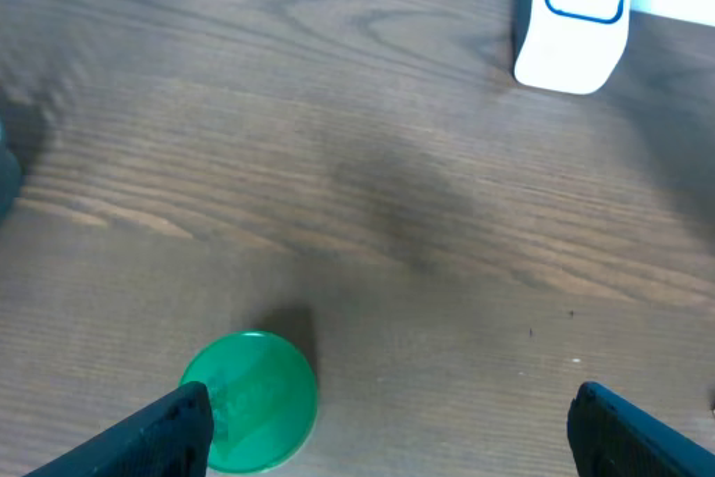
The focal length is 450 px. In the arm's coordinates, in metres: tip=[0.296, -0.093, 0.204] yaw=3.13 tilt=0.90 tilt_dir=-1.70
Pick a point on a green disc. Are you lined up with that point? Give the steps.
Green disc: at (252, 370)
Going straight down, the gripper lands at: (334, 441)
Offset right in the image ≈ -0.044 m
Offset up in the image ≈ 0.027 m
Image right, in the arm's axes = (cos(yaw), sin(yaw)) = (cos(3.13), sin(3.13)) = (-1.000, 0.012)
Image up, in the arm's axes = (-sin(yaw), cos(yaw)) = (-0.012, -1.000)
Move = offset right · image right + offset up · image up = -0.044 · (-1.000, 0.012) + 0.027 · (-0.012, -1.000) = (0.044, -0.028) m
New position = tip + move = (0.296, -0.093) + (0.044, -0.028) = (0.340, -0.121) m
Length of the move = √(0.044² + (-0.028)²) = 0.052 m
Lined up (within 0.02 m)? 0.052 ≥ 0.02, so no
